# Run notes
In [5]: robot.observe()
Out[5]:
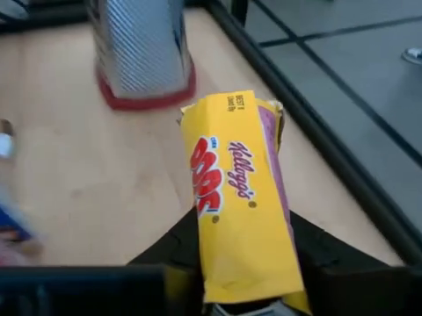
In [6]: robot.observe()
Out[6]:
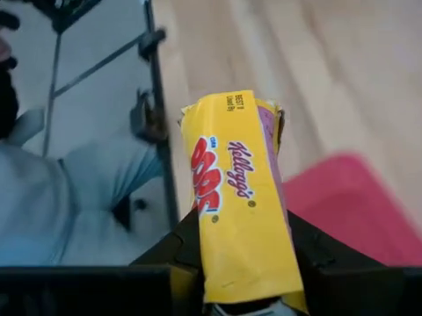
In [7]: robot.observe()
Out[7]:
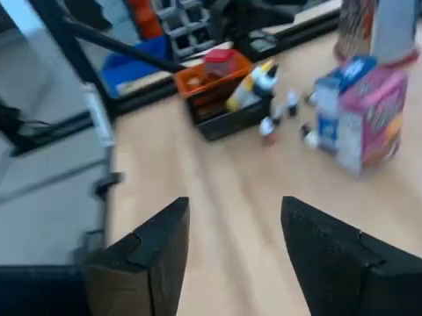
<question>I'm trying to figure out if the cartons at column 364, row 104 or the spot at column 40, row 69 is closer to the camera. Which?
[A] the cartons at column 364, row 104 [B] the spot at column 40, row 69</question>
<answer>A</answer>
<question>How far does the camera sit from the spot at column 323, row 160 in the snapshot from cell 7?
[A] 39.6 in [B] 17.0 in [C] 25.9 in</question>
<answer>B</answer>
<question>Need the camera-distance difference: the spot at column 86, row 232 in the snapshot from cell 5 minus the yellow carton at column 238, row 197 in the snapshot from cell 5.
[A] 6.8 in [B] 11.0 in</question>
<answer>A</answer>
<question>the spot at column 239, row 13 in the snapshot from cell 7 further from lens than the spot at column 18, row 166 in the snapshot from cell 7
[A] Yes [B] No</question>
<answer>B</answer>
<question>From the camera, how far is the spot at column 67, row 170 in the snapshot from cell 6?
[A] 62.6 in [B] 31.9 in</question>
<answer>B</answer>
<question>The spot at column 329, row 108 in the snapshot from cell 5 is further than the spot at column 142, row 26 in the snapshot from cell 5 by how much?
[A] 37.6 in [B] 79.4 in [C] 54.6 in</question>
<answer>C</answer>
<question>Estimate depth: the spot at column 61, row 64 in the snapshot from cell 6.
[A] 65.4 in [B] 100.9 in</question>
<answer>B</answer>
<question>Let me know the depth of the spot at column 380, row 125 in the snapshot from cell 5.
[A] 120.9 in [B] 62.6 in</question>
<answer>B</answer>
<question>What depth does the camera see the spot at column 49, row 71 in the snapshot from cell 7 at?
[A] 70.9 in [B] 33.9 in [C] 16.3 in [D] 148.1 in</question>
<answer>D</answer>
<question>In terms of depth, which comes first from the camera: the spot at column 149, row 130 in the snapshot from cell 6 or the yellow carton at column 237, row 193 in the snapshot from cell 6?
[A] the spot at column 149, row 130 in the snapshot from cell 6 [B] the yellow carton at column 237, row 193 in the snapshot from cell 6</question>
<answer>B</answer>
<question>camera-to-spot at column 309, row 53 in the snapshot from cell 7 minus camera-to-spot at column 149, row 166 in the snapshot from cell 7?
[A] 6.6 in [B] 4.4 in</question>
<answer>B</answer>
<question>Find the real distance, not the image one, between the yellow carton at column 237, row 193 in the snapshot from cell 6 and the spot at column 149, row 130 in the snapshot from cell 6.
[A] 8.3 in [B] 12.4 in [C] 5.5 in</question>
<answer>B</answer>
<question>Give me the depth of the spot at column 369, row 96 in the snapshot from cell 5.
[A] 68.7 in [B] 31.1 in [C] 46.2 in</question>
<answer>A</answer>
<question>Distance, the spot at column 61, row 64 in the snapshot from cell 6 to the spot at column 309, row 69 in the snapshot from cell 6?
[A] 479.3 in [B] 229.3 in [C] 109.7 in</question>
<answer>C</answer>
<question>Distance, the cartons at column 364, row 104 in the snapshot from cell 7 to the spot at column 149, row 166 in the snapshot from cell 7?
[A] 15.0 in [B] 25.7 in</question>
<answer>A</answer>
